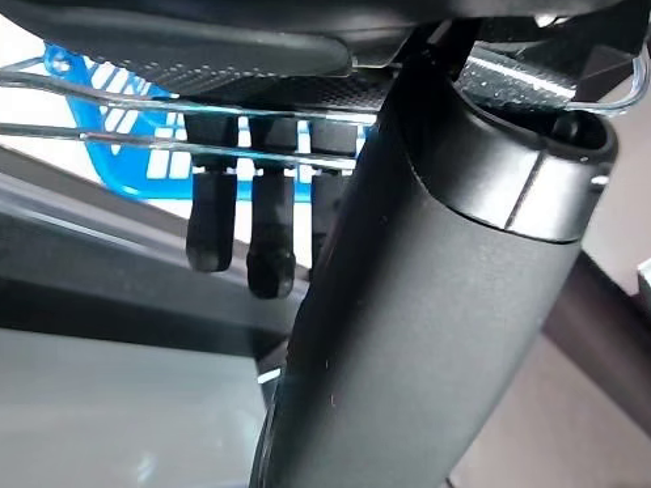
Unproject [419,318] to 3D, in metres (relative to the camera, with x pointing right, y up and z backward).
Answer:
(0.017, -0.014, -0.080)

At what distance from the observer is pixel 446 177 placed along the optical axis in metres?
0.069

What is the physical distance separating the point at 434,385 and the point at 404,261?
0.093 ft

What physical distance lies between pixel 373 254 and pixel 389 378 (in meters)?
0.026

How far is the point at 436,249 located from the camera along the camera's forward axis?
0.074 m

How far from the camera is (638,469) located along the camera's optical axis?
86.3 cm

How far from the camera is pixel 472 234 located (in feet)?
0.237

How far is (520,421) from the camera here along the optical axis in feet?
3.250

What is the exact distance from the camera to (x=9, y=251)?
2.173ft

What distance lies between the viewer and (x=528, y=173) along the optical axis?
66 mm

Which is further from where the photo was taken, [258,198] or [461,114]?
[258,198]

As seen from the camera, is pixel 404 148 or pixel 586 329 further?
pixel 586 329

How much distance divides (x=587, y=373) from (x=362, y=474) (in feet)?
3.356

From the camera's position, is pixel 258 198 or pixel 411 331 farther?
pixel 258 198

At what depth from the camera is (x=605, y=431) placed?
90.2cm

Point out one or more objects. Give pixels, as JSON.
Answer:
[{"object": "wire handle", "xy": [46, 80]}]

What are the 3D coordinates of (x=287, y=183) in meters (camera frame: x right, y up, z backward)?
(-0.018, 0.028, -0.197)
